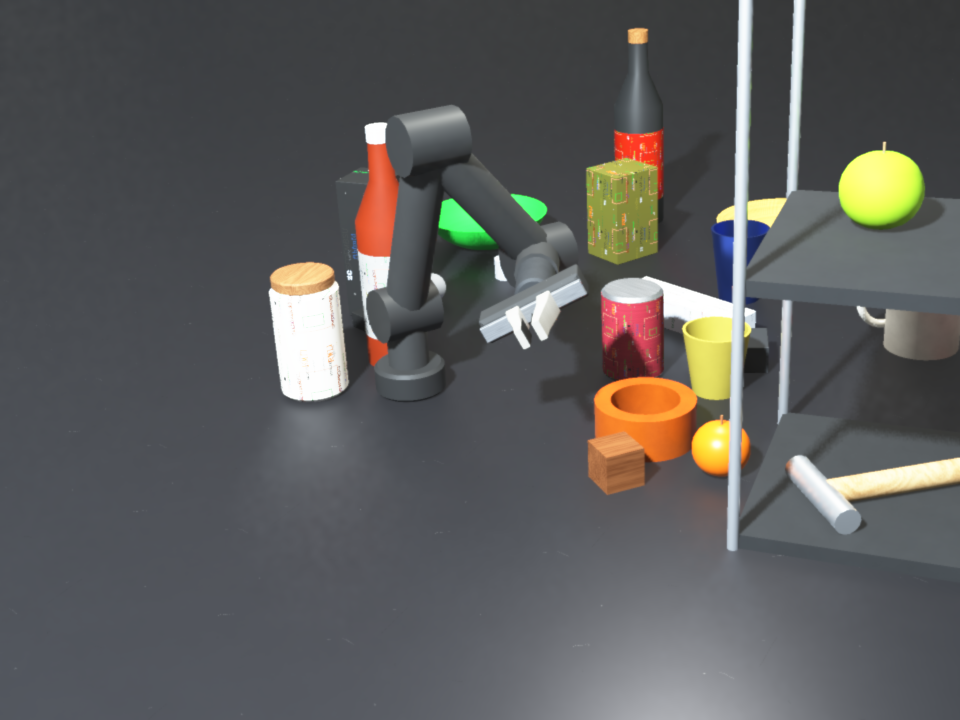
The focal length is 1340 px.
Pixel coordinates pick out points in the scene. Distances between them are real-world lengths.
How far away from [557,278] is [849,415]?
14.85 inches

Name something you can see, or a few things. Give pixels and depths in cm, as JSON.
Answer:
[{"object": "bottle", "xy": [640, 114], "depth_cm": 205.5}]

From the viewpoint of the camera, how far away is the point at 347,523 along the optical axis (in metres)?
1.35

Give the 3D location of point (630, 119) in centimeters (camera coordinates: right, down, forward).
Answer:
(23.1, -37.0, 206.1)

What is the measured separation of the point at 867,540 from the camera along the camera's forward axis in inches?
48.77

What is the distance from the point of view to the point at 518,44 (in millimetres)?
3515

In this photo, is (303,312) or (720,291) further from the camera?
(720,291)

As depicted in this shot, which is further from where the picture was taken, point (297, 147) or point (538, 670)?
point (297, 147)

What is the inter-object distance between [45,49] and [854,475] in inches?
124.45

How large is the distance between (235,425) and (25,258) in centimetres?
77.9

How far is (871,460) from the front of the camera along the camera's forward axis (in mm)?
1374

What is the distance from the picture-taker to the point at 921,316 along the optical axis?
5.246ft

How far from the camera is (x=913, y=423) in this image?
147.4 cm

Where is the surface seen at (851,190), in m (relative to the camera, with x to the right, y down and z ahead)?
(0.340, -0.155, 1.228)

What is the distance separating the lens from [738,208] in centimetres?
112.6

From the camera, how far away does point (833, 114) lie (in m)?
2.69

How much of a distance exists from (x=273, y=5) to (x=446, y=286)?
2.67 metres

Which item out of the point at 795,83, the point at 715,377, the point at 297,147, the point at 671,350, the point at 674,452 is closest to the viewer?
the point at 795,83
